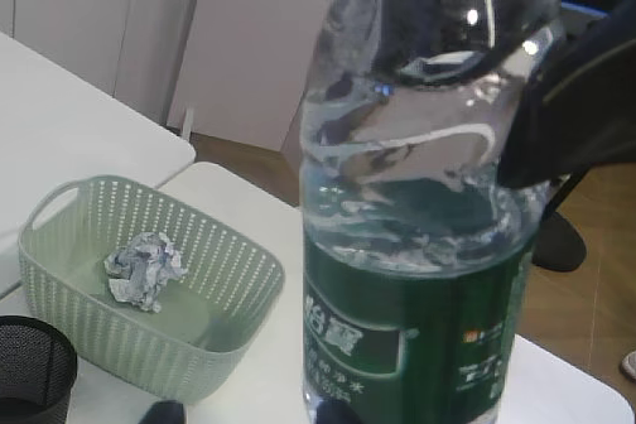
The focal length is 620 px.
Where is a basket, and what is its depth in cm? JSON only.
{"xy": [178, 352], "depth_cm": 47.4}
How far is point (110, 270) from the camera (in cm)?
59.6
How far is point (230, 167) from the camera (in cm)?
211.6
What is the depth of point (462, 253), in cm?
17.6
